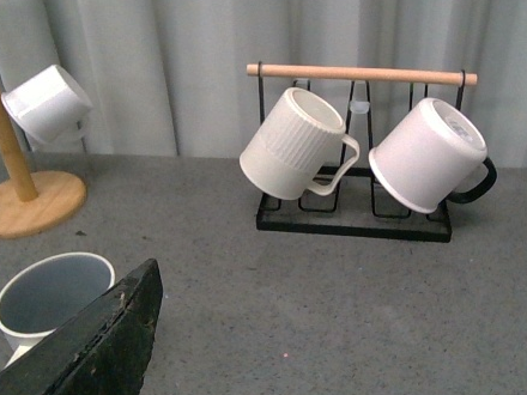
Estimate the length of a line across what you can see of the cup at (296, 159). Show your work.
Physical size ≈ 11.6 cm
Opposite edges: (271, 196), (333, 107)
Apparent size = √((333 − 271)² + (196 − 107)²) = 108 px
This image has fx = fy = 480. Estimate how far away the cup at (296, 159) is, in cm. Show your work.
Depth = focal length × physical size / apparent size = 480 × 11.6 / 108 = 51.6 cm
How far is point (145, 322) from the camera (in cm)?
8.9
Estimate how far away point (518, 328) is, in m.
0.44
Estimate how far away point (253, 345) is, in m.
0.42
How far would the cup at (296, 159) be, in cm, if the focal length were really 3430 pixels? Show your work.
Depth = focal length × physical size / apparent size = 3430 × 11.6 / 108 = 368.4 cm
